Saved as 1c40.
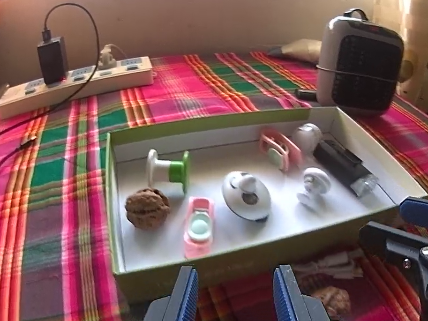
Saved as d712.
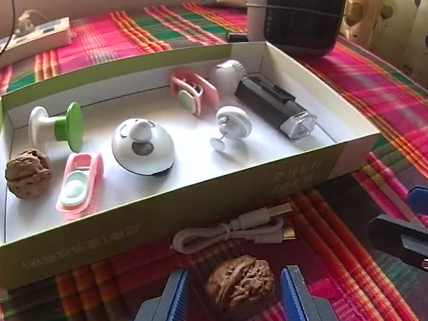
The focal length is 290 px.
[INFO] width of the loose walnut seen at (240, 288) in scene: 0.028m
